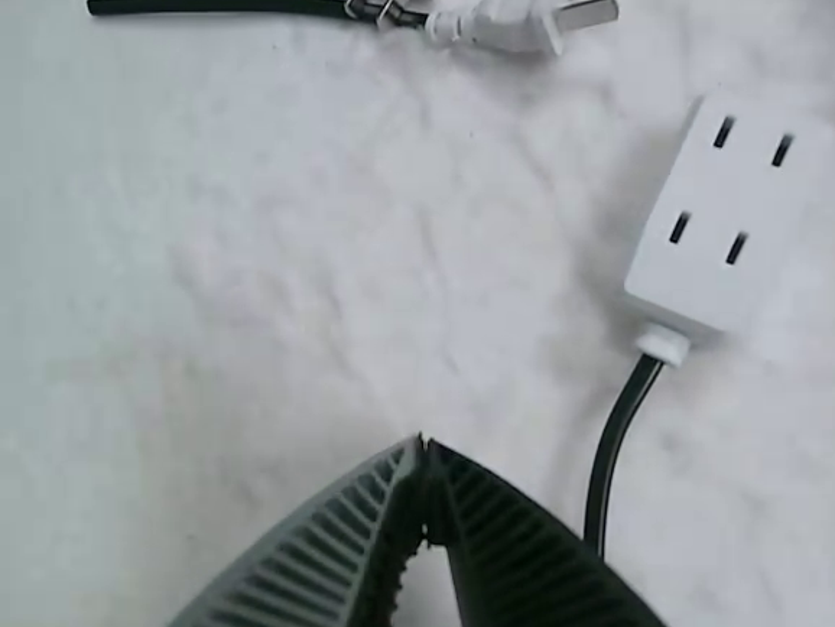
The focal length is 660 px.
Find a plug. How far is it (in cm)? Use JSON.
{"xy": [515, 19], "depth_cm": 14.6}
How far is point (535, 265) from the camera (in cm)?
15.1
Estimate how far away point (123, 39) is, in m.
0.19
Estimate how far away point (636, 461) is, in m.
0.14
